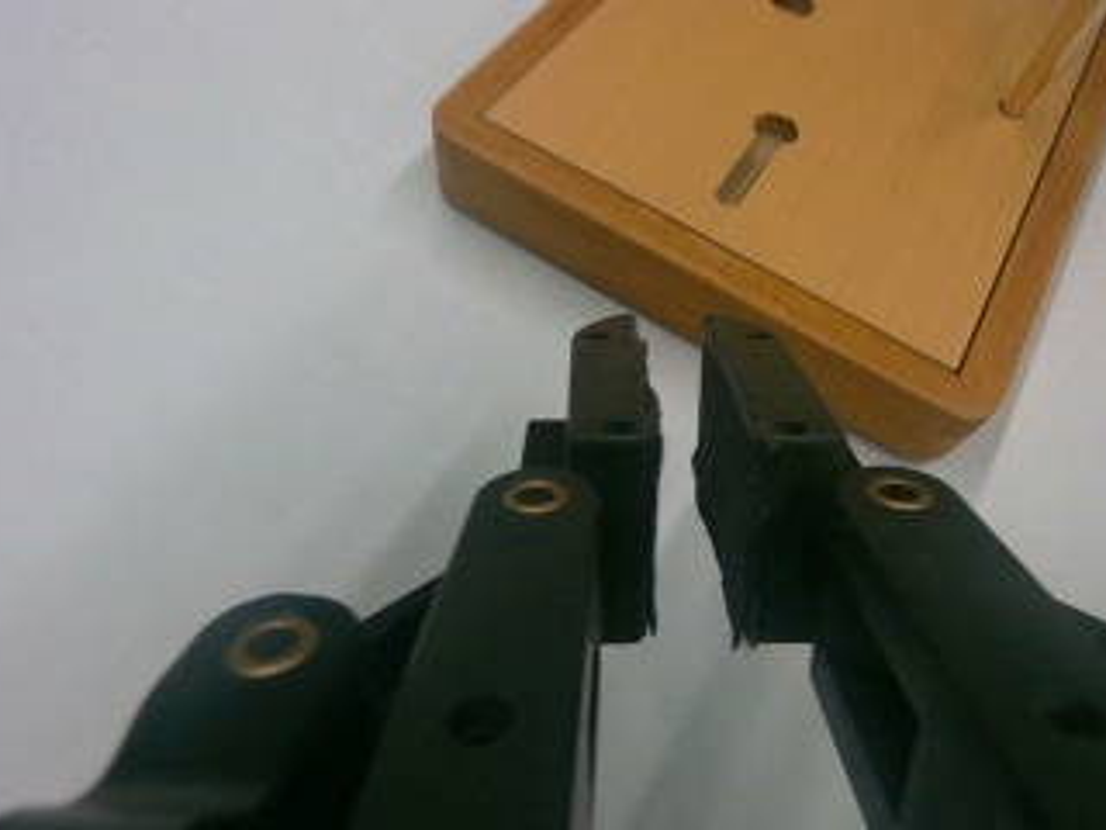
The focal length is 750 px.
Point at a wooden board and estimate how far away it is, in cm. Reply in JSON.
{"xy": [879, 247], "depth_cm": 15.0}
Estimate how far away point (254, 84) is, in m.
0.177
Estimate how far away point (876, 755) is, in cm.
6.8
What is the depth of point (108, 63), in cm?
17.5
